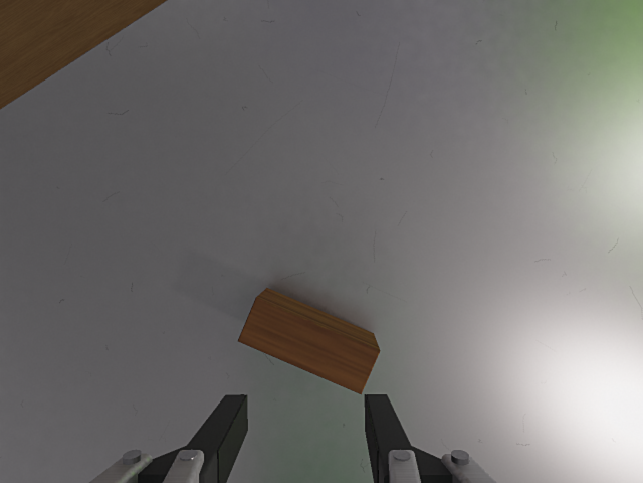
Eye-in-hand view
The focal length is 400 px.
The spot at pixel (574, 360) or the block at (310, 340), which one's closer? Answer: The block at (310, 340)
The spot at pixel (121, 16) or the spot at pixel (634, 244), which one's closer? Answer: The spot at pixel (634, 244)
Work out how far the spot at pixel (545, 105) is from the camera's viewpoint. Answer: About 29.7 cm
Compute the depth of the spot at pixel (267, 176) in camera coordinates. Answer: About 30.5 cm
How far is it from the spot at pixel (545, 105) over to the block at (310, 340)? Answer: About 24.3 cm
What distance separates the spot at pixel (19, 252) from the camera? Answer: About 31.4 cm
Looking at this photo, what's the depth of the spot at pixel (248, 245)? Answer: About 30.8 cm
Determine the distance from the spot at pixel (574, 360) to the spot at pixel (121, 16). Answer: About 124.0 cm
